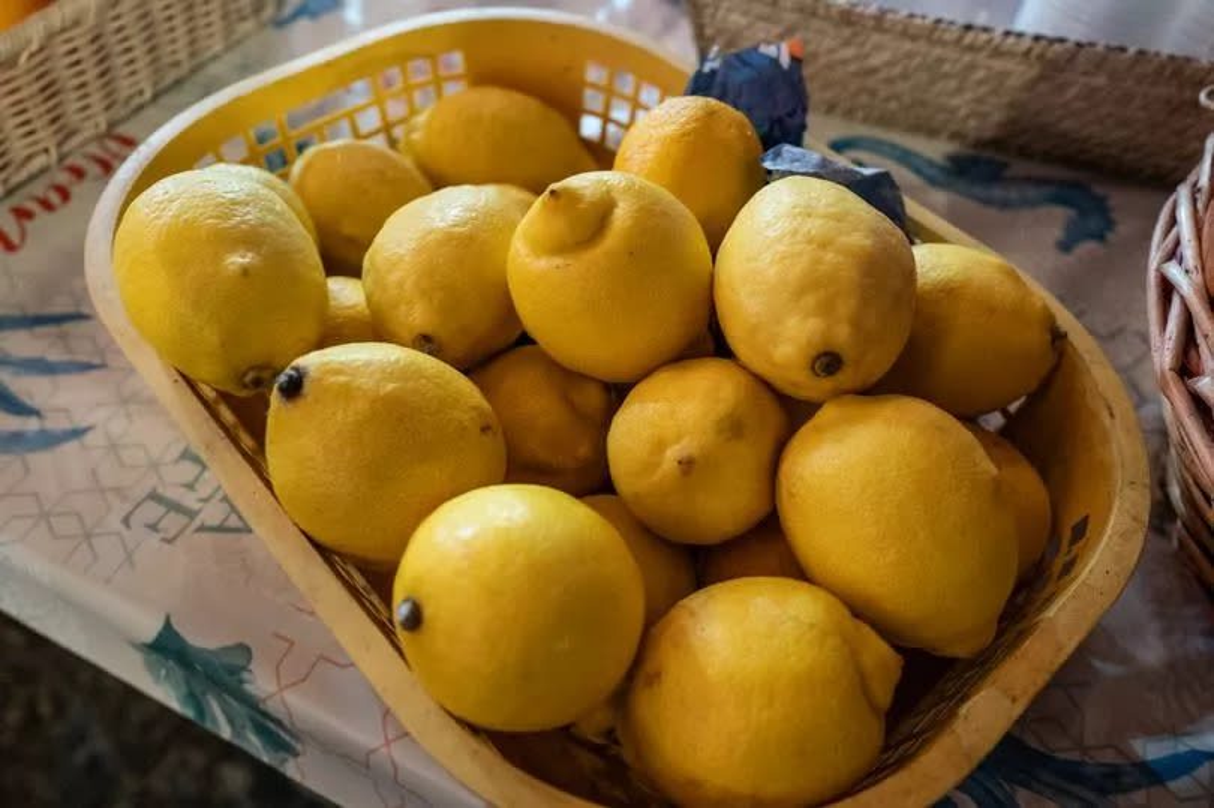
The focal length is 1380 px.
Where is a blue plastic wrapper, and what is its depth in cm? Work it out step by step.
Pixel: (786, 120)
Endpoints: (712, 50), (906, 230)
Apparent size = √((906 − 712)² + (230 − 50)²) = 265 px
Real size ≈ 10.2 cm
Distance = focal length × real size / apparent size = 1380 × 10.2 / 265 = 53.1 cm
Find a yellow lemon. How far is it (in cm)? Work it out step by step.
Pixel: (900, 519)
Endpoints: (819, 411), (989, 639)
Apparent size = √((989 − 819)² + (639 − 411)²) = 284 px
Real size ≈ 8.1 cm
Distance = focal length × real size / apparent size = 1380 × 8.1 / 284 = 39.4 cm
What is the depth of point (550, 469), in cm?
45.6
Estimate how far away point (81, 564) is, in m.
0.490
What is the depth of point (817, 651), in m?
0.373
